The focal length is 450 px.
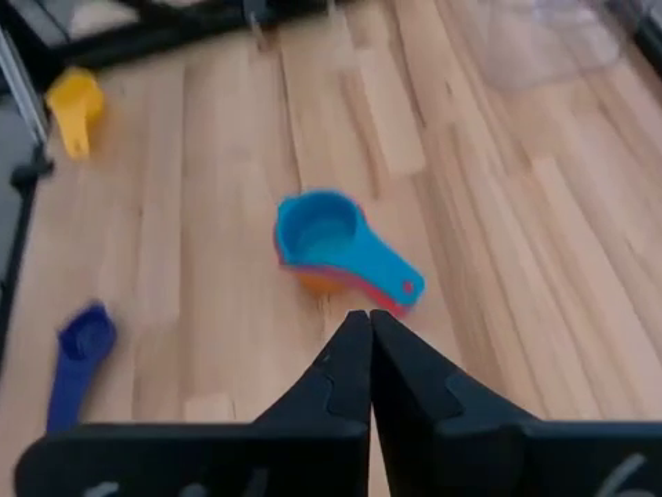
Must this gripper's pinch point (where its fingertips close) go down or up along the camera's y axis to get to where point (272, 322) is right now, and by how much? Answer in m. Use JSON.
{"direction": "down", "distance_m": 0.050}

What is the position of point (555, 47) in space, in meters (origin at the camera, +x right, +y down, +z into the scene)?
(0.250, -0.223, 0.498)

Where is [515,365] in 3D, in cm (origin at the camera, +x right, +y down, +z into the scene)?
(14.9, 9.5, 36.2)

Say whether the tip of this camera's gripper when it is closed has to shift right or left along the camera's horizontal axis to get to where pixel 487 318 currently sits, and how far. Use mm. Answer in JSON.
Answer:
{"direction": "right", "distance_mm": 124}

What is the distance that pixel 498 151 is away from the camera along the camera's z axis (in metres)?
0.459

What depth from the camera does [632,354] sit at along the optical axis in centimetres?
35.0

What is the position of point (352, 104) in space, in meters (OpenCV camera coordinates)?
(0.025, -0.169, 0.527)

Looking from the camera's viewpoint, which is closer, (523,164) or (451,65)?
(523,164)

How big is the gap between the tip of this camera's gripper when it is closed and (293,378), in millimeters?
301

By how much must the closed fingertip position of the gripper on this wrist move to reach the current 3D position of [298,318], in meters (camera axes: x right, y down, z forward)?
(-0.041, 0.045, 0.307)

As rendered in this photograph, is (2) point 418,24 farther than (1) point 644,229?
Yes

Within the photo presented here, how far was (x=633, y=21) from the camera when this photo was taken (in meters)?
0.439

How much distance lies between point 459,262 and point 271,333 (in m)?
0.185

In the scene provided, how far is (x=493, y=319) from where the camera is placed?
38.2 centimetres

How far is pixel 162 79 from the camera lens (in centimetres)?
61.6

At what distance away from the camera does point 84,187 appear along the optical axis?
0.548m

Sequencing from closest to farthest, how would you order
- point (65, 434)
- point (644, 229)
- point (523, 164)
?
point (65, 434) → point (644, 229) → point (523, 164)

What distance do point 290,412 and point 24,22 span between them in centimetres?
73.6

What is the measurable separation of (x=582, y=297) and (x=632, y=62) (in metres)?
0.284

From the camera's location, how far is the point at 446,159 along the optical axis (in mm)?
466

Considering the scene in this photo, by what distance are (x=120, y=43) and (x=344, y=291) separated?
51.9 centimetres

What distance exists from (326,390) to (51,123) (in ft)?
2.291

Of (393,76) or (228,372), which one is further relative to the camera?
(393,76)

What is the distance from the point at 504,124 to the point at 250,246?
29.5 centimetres

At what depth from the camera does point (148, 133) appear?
0.571 meters

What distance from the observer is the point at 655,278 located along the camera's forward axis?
37.3cm

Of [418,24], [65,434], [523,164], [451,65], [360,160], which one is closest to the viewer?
[65,434]
